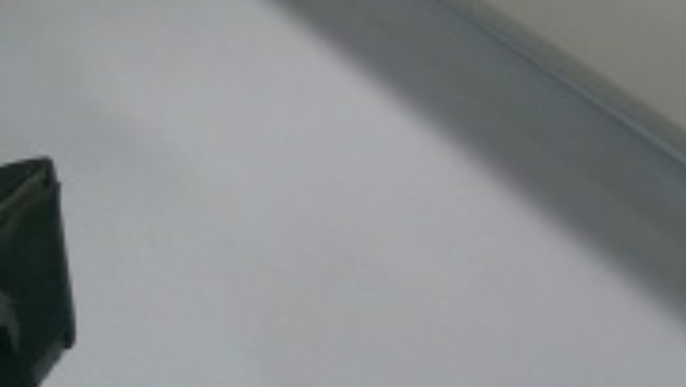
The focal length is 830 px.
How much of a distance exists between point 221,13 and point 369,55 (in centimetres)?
6.1

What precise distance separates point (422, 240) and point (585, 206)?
0.167 feet

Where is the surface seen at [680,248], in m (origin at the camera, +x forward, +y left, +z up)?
(0.235, -0.098, -0.016)

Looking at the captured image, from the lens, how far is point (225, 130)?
27.4cm

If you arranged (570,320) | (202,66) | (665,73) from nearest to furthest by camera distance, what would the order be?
(570,320) → (665,73) → (202,66)

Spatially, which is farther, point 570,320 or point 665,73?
point 665,73

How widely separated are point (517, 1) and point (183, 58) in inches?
4.72

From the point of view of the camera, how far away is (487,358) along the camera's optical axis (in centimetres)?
22.0

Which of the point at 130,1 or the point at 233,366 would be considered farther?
the point at 130,1

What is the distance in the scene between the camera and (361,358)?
0.223m

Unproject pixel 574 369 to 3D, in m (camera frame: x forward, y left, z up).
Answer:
(0.216, -0.061, -0.046)

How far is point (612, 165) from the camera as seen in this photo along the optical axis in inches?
10.01

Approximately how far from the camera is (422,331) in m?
0.227

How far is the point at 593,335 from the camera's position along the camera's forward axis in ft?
0.727

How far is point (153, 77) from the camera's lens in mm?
291

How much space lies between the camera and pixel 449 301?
23.1cm

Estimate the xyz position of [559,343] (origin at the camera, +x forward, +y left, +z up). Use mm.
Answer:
(221, -58, -40)

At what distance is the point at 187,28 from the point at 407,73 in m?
0.085

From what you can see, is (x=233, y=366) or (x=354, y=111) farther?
(x=354, y=111)

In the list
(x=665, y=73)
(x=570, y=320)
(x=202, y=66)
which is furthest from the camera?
(x=202, y=66)

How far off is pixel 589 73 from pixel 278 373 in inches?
5.32

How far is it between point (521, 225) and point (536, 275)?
0.056 feet

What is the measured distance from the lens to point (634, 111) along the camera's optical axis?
0.253 metres
